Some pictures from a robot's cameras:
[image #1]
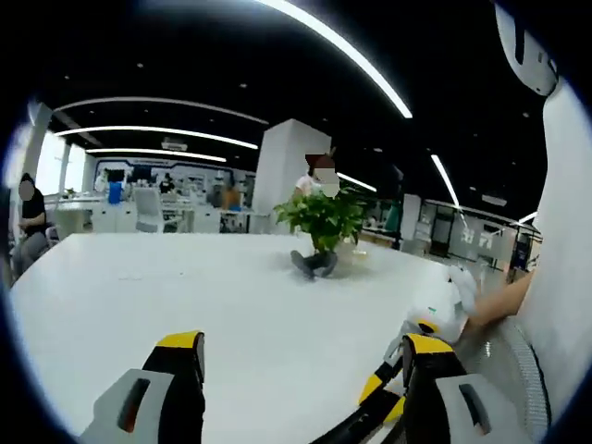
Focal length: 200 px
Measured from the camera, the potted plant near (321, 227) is 0.72 m away.
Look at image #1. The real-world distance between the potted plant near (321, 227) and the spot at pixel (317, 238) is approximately 0.05 m.
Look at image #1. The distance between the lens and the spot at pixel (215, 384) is 0.19 m.
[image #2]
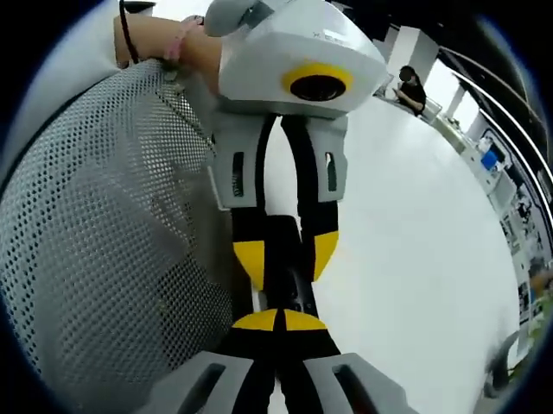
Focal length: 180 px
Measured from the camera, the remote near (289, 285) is 0.13 m away.
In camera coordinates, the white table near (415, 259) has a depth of 0.18 m.
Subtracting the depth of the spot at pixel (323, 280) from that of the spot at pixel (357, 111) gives 0.26 m.
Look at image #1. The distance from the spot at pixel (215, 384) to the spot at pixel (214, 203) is 3.01 m.
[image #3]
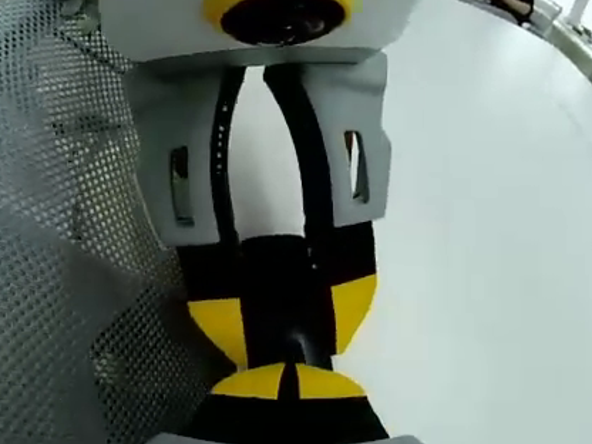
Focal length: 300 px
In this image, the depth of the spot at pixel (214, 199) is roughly 0.10 m.
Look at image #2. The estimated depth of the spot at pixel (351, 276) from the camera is 0.16 m.
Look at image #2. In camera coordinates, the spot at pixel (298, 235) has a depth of 0.15 m.
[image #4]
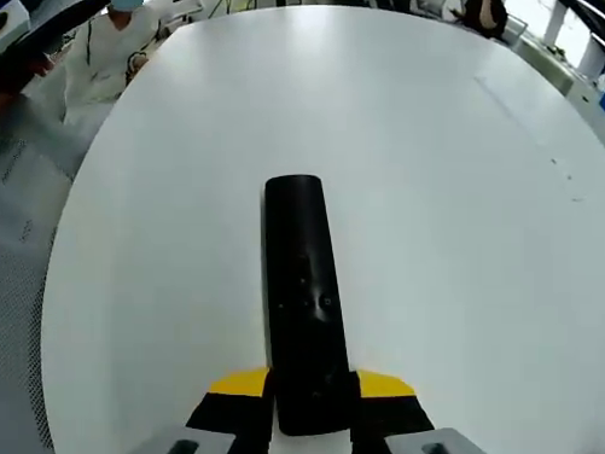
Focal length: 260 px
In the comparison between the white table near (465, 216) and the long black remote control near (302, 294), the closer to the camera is the long black remote control.
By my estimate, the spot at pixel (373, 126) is 0.21 m from the camera.
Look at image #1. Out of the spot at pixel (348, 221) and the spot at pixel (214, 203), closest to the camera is the spot at pixel (348, 221).
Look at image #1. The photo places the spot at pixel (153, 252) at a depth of 0.58 m.
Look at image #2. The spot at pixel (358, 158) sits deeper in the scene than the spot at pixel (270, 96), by 0.21 m.
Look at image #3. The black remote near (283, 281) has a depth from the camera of 0.13 m.
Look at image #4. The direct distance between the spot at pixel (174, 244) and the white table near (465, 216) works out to 0.21 m.
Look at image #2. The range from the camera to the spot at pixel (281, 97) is 0.07 m.
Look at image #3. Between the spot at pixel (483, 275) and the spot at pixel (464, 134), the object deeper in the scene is the spot at pixel (464, 134).
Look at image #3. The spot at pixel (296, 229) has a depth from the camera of 0.18 m.
